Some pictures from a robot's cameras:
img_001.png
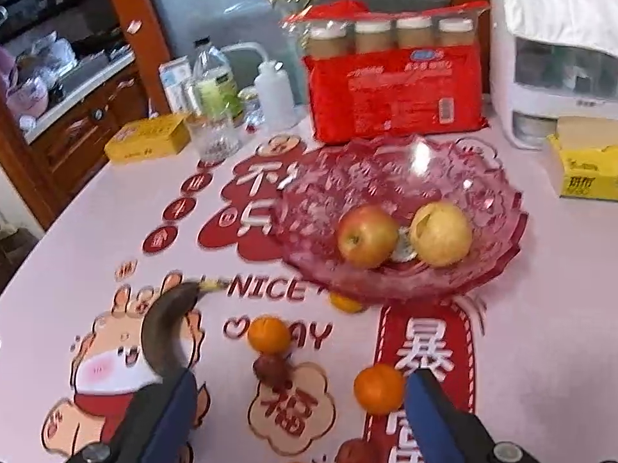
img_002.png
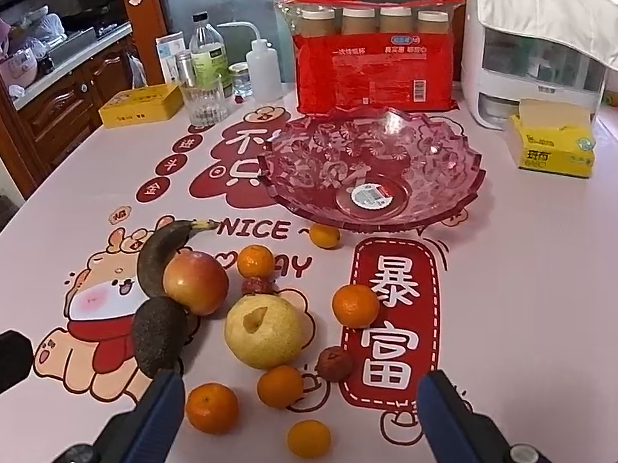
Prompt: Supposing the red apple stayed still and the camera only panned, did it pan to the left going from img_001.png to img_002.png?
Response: no

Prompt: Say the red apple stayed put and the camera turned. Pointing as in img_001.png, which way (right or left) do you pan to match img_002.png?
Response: right

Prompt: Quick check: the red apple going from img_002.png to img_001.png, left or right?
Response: right

